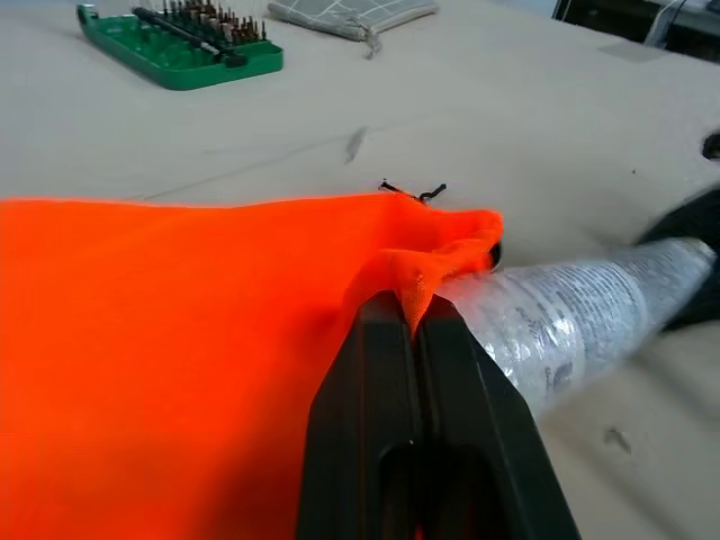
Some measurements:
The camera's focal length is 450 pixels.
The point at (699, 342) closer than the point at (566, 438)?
no
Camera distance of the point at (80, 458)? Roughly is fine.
around 107 mm
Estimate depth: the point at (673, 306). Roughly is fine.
around 160 mm
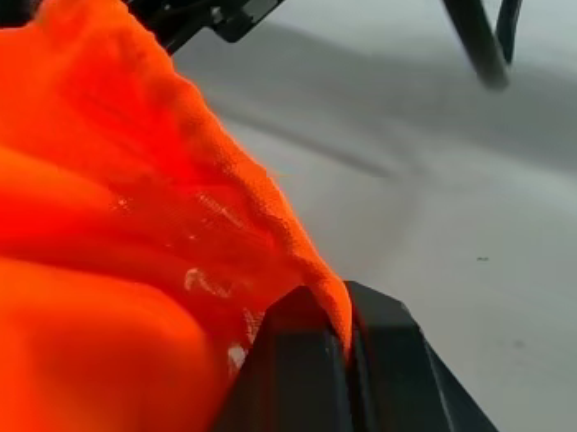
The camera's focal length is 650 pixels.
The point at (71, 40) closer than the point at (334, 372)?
no
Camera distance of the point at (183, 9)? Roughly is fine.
around 168 mm
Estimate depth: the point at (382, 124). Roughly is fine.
around 204 mm
